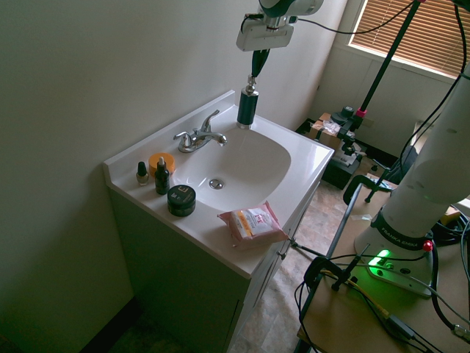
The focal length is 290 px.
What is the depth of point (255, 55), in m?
0.918
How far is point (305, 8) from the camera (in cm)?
72.1
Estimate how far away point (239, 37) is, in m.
0.832
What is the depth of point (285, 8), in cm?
67.7
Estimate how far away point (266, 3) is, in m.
0.685
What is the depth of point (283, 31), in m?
0.896
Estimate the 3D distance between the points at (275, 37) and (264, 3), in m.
0.205
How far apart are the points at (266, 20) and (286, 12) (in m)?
0.127
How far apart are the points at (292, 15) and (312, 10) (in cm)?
5.9
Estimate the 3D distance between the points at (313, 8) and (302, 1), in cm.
5.8
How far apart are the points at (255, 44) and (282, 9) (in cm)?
18.8
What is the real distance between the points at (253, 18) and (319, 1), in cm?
17.8
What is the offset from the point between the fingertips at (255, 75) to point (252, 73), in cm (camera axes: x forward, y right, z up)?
-0.7, -0.8, 0.5
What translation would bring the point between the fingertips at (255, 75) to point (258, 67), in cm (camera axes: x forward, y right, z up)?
-3.4, 0.7, 1.5
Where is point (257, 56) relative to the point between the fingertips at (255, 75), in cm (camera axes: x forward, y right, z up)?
-6.2, 0.3, 3.6
